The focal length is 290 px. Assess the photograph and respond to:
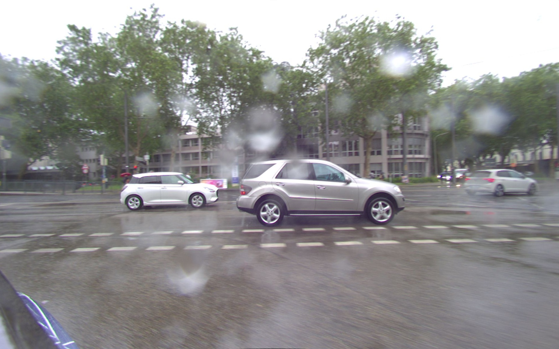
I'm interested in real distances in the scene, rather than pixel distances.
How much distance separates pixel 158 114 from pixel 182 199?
26569 millimetres

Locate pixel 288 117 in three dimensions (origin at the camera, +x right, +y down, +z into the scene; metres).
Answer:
(2.02, -8.02, 43.12)

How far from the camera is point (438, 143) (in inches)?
2927

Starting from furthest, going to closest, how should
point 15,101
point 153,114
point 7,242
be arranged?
point 15,101, point 153,114, point 7,242

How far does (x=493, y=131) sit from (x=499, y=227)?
213ft

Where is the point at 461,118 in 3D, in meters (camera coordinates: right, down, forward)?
(40.12, -11.44, 62.56)

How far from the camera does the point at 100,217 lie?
10.5 metres

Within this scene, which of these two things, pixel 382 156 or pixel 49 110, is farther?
pixel 49 110

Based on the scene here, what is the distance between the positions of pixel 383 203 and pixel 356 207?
0.73 metres

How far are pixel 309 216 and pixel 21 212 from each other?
1196cm

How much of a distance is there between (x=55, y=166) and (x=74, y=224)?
80.1m

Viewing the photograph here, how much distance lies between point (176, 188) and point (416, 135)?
46705 millimetres

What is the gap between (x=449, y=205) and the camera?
11511 millimetres

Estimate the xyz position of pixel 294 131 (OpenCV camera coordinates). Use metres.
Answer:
(3.03, -6.44, 45.55)

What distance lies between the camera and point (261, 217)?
24.7 feet

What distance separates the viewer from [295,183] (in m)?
7.59

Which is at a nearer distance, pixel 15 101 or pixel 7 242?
pixel 7 242

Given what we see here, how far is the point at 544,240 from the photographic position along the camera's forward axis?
220 inches

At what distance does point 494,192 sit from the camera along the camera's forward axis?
14.9 m

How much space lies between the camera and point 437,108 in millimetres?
71833

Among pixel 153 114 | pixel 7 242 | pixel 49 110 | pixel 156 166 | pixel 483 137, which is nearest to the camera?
pixel 7 242

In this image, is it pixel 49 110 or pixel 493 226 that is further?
pixel 49 110

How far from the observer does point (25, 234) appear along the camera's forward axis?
292 inches
